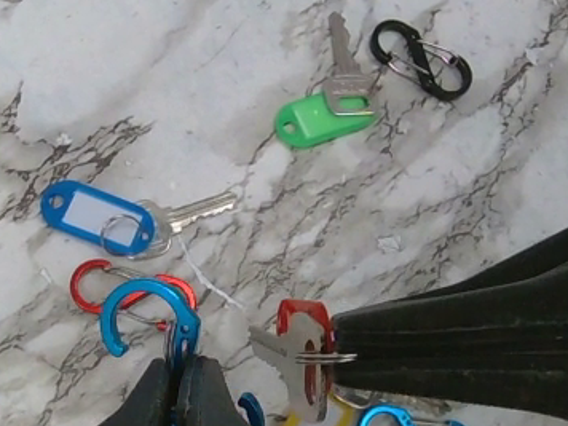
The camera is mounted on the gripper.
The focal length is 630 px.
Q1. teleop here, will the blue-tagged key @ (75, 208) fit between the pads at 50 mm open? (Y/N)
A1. Y

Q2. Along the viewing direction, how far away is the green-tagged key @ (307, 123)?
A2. around 277 mm

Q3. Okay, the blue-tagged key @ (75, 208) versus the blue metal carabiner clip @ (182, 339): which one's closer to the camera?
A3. the blue metal carabiner clip

